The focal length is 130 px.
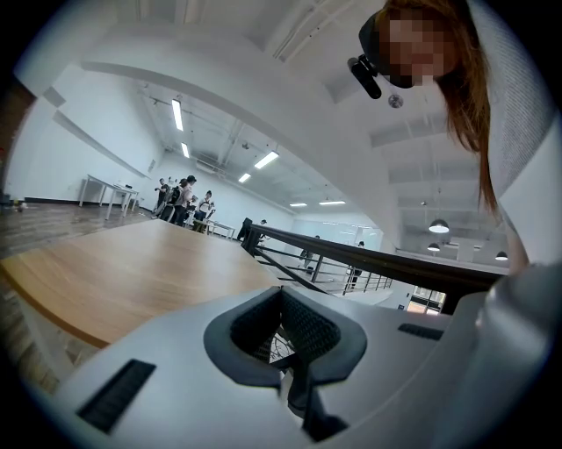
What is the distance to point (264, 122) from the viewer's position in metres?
1.429

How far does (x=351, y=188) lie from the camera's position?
2.499 metres

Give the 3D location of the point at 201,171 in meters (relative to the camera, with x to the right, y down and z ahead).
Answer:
(-3.696, -2.421, 5.432)

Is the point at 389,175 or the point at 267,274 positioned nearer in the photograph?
the point at 267,274

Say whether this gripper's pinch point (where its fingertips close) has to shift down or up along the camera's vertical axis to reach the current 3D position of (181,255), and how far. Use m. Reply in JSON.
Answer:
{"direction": "down", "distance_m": 0.092}

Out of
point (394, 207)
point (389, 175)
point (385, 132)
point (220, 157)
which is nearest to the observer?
point (385, 132)

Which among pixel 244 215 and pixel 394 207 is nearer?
pixel 394 207

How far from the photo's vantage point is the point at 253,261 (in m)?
0.883

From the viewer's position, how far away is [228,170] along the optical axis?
582.3cm

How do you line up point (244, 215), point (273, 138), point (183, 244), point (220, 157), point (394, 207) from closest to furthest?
1. point (183, 244)
2. point (273, 138)
3. point (394, 207)
4. point (220, 157)
5. point (244, 215)

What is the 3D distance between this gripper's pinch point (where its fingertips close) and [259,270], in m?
0.666

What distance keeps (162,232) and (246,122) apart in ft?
5.400

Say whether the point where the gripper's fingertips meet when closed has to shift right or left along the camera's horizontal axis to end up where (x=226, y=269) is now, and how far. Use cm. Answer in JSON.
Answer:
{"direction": "left", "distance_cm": 25.7}

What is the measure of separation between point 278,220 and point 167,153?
6.259m

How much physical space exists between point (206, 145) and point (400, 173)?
7.164 metres

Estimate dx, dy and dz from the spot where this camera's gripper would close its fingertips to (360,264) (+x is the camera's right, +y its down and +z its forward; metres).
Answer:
(0.297, 0.105, 0.343)

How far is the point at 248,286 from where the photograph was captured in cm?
47.5

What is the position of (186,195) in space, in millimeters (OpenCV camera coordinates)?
(-1984, -593, 2428)

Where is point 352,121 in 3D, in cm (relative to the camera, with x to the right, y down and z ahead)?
(156.8, -223.5, 227.7)

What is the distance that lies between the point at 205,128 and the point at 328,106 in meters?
3.820

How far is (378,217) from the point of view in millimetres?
3478

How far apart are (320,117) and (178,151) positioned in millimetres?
6156

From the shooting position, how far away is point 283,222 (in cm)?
667.4

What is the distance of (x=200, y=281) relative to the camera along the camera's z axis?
37.2cm

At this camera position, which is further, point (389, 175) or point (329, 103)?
point (389, 175)

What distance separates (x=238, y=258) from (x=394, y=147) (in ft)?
14.282

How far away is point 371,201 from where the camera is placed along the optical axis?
307.3 cm
